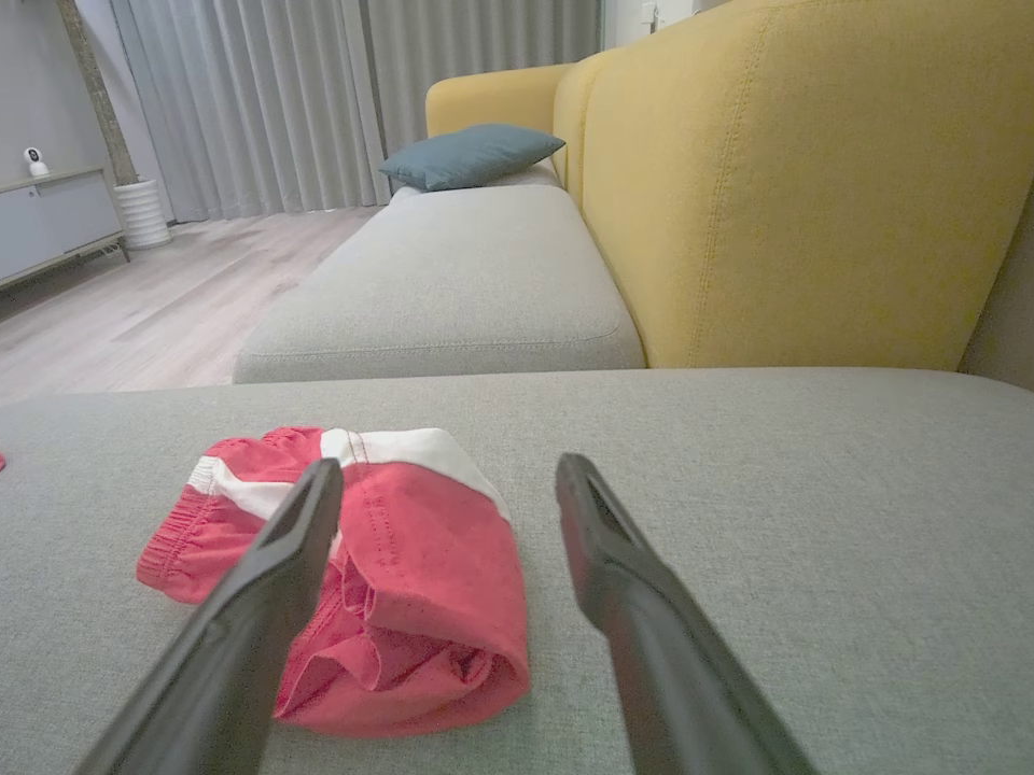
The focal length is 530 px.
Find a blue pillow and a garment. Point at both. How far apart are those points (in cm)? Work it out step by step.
Blue pillow: at (466, 157), depth: about 161.8 cm
Garment: at (409, 649), depth: about 20.2 cm
Gap in the image plane: about 92.5 cm
Depth gap = 161.8 - 20.2 = 141.6 cm
Distance = sqrt(gap in the image plane^2 + depth gap^2) = sqrt(92.5^2 + 141.6^2) = 169.1 cm
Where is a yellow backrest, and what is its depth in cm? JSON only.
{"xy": [811, 143], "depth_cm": 45.7}
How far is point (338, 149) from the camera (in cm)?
355.3
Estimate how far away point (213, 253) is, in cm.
288.5
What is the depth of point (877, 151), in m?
0.45
